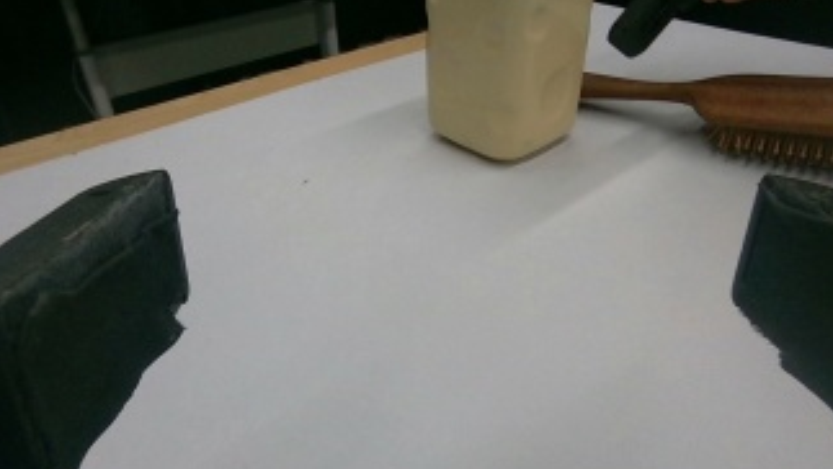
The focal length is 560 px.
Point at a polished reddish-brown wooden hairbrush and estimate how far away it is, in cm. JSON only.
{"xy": [821, 106], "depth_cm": 32.8}
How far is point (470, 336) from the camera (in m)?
0.235
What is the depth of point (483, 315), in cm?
24.5
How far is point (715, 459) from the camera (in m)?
0.186
